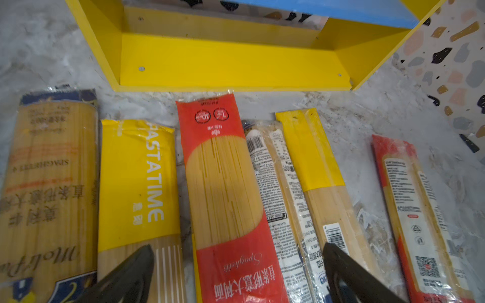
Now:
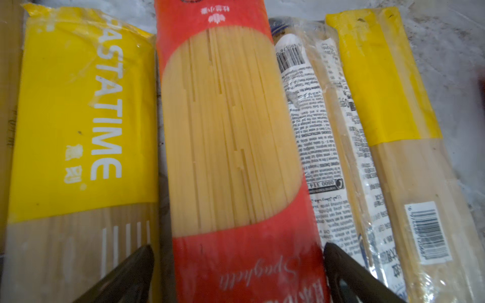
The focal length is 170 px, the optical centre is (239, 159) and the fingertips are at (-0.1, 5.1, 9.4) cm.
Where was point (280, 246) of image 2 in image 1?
[251, 248]
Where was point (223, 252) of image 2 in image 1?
[223, 253]
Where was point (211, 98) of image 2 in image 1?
[214, 175]
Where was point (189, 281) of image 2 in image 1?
[206, 270]
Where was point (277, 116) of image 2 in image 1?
[248, 183]
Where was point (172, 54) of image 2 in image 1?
[192, 151]
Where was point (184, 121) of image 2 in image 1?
[201, 188]
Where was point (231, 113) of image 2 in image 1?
[225, 182]
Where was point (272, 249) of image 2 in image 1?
[248, 250]
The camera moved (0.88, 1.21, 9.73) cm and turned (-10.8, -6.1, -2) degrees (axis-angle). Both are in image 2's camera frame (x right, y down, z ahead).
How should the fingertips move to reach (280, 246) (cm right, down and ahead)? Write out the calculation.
Match in image 1: (251, 248)
Lens distortion: small, but non-square pixels can throw off triangulation
Depth by eye ~ 7.9 cm
Right of the camera ~ 1.9 cm
Down from the camera ~ 3.8 cm
Offset = (right, down, depth) - fingertips = (1.9, 3.8, 7.9) - (-0.1, 5.1, 9.4) = (2.0, -1.3, -1.5) cm
Between the fingers? no
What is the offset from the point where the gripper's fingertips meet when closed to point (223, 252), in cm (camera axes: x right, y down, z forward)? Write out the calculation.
Match in image 1: (223, 253)
Lens distortion: small, but non-square pixels can throw off triangulation
Depth by eye ~ 7.7 cm
Right of the camera ~ -0.7 cm
Down from the camera ~ 3.9 cm
Offset = (right, down, depth) - fingertips = (-0.7, 3.9, 7.7) - (-0.1, 5.1, 9.4) = (-0.6, -1.2, -1.7) cm
Between the fingers? maybe
